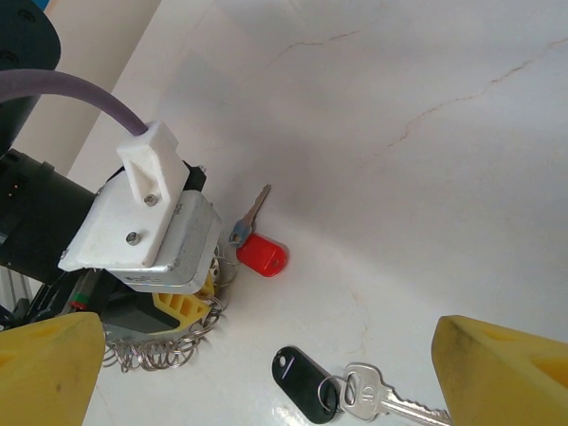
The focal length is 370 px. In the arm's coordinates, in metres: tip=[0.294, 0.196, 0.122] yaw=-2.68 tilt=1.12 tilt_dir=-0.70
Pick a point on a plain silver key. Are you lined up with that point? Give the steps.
Plain silver key: pixel (378, 397)
Spot straight below the gripper: (425, 364)
Offset right in the image: about -0.025 m
Offset up in the image: about -0.013 m
Image right, in the arm's axes = (cos(yaw), sin(yaw)) = (cos(-2.68), sin(-2.68)) = (-0.895, -0.445)
Image up, in the arm's axes = (-sin(yaw), cos(yaw)) = (0.445, -0.895)
Move = offset right * image right + offset up * image up = -0.025 * (-0.895, -0.445) + (-0.013) * (0.445, -0.895) = (0.017, 0.023) m
Goal = tip + move = (0.294, 0.196) + (0.017, 0.023) = (0.311, 0.219) m
Distance to move = sqrt(0.017^2 + 0.023^2) = 0.029 m
Lined up (within 0.02 m)? 0.029 >= 0.02, so no
